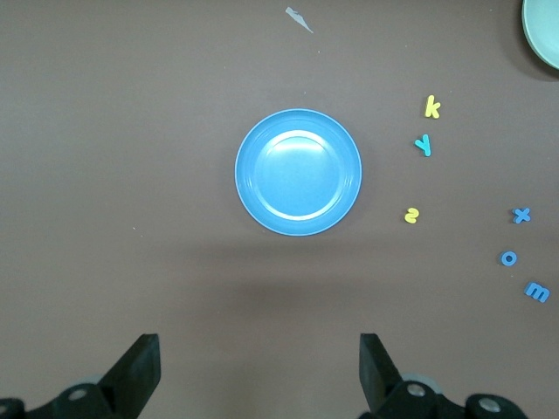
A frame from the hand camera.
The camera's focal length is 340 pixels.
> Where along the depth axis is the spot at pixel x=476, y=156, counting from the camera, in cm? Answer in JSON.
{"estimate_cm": 54.6}
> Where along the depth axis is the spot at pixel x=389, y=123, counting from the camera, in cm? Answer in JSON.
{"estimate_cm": 54.1}
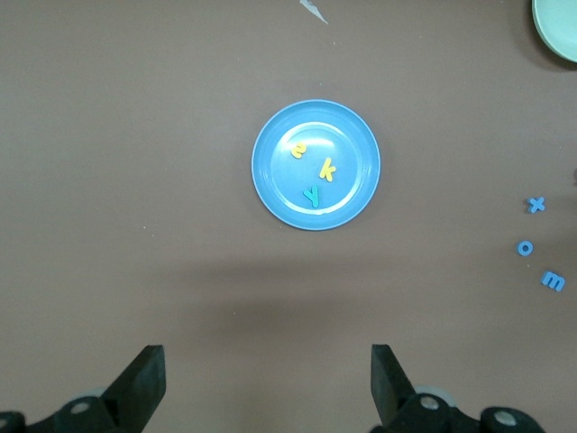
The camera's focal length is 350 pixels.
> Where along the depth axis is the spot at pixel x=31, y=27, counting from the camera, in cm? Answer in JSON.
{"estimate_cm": 52.0}
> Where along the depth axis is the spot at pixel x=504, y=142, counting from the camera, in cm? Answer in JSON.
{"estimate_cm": 56.8}
